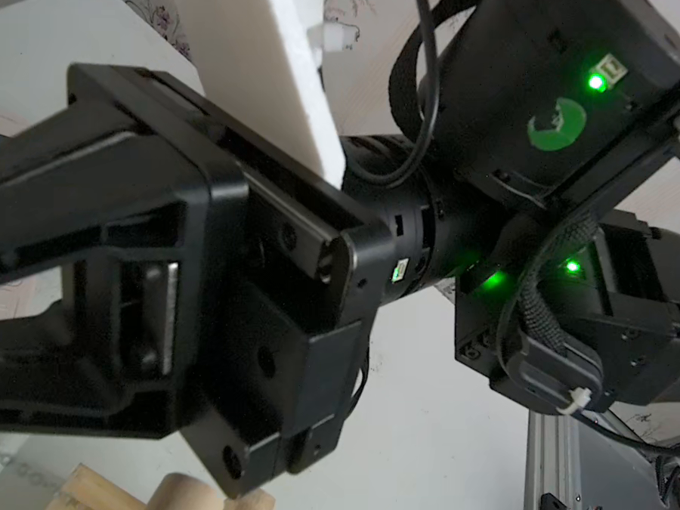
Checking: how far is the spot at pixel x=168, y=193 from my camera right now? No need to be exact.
10 centimeters.
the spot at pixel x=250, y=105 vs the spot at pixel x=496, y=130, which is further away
The spot at pixel x=496, y=130.
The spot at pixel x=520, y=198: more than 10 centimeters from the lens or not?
Yep.
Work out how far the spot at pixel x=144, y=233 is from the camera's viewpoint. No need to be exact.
11 centimeters.
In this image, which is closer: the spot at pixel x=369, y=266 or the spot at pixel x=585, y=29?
The spot at pixel x=369, y=266.
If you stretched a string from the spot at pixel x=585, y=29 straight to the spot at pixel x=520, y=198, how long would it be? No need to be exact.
5 centimeters.
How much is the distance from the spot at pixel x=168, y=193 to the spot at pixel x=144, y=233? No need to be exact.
1 centimeter.
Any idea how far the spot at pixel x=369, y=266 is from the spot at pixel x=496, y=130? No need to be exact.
7 centimeters.
